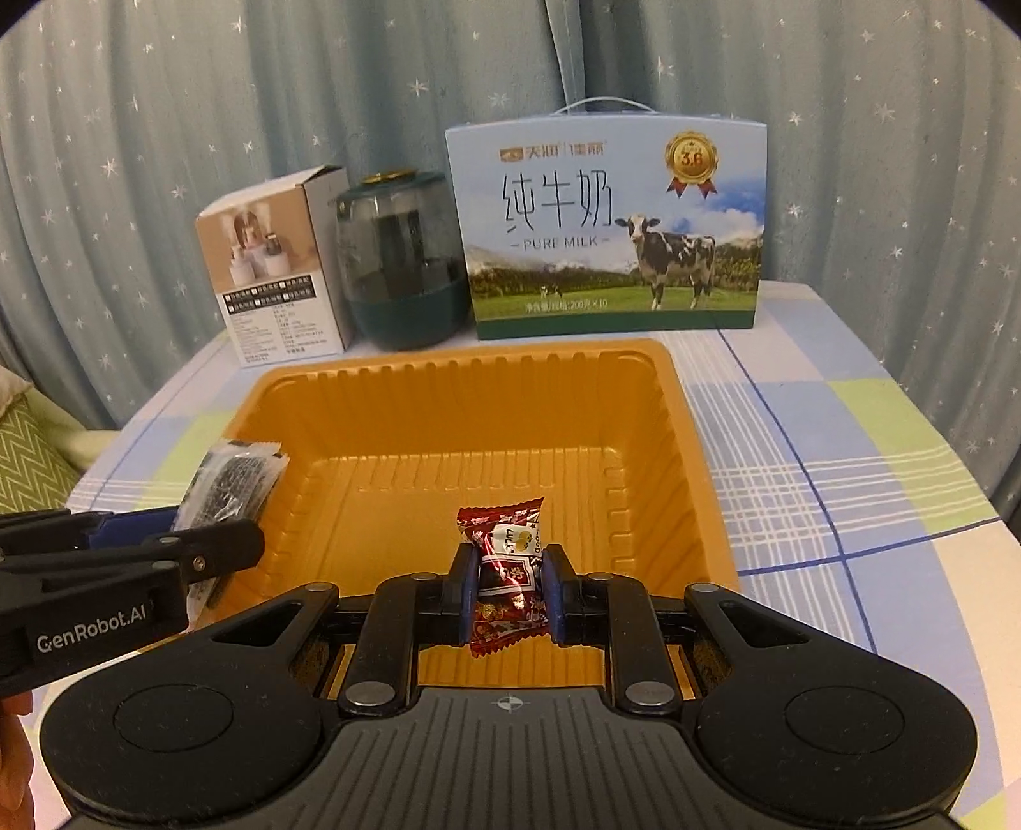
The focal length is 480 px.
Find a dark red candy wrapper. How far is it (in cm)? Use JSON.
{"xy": [508, 609], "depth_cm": 12.9}
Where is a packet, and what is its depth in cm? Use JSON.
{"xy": [235, 477], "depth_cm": 17.2}
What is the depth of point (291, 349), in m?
0.461
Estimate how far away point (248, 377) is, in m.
0.455
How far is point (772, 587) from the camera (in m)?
0.217
